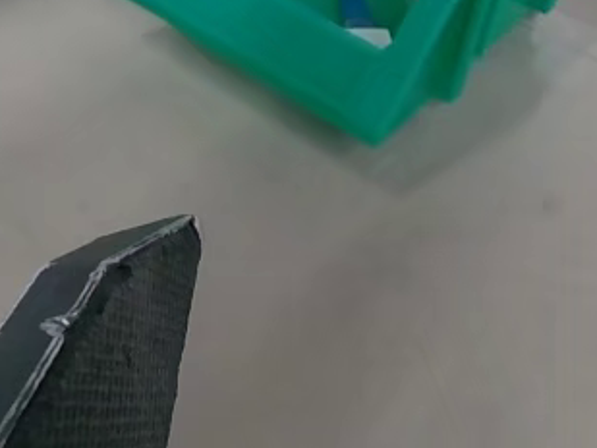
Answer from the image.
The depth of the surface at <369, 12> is 11.4 in.
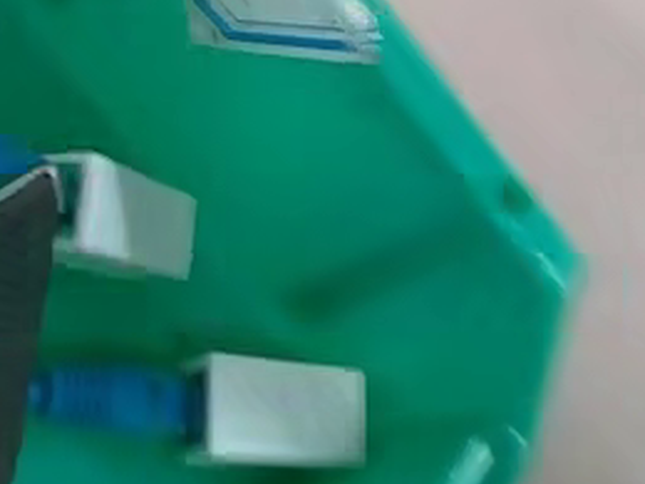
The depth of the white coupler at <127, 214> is 7.6 in.
